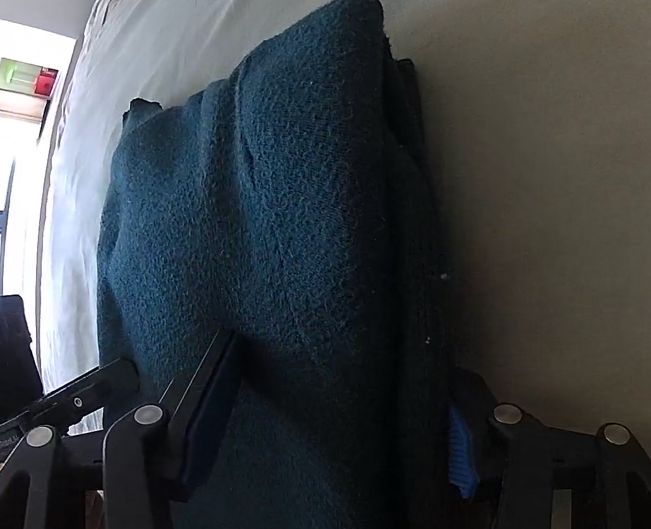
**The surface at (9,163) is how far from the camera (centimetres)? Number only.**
187.2

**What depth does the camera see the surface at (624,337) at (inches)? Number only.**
4.0

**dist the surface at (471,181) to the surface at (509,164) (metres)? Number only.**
0.017

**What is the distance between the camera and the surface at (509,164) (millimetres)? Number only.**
135

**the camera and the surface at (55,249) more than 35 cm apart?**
Yep.

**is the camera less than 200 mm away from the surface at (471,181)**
Yep.

